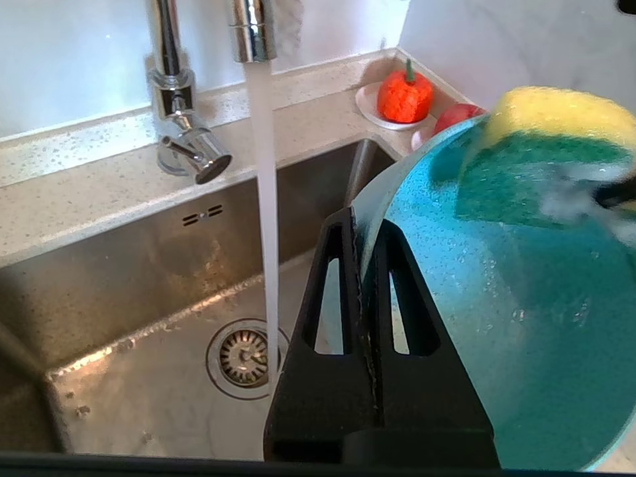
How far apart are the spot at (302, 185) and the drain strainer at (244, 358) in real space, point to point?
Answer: 24.5 cm
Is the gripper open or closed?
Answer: Closed on the dish's rim
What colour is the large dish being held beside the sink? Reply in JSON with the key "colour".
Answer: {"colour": "blue"}
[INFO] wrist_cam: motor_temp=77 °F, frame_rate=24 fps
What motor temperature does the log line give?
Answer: The log line gives a motor temperature of 77 °F.
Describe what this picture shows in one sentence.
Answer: A black gripper holds a blue dish by its rim next to a metal sink with the water running, while a soapy yellow and green sponge is held against the dish.
